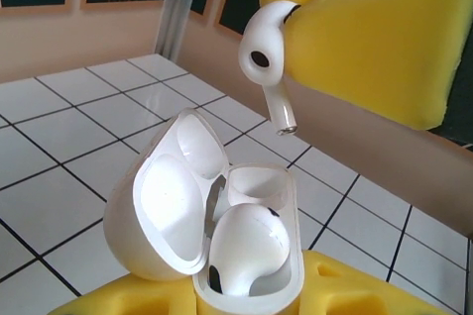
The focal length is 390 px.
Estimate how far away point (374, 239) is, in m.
0.559
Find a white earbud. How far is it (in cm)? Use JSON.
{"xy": [250, 248], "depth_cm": 7.1}
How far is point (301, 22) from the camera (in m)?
0.084
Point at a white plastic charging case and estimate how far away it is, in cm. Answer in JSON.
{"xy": [157, 204], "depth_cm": 7.5}
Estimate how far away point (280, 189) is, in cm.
10.6
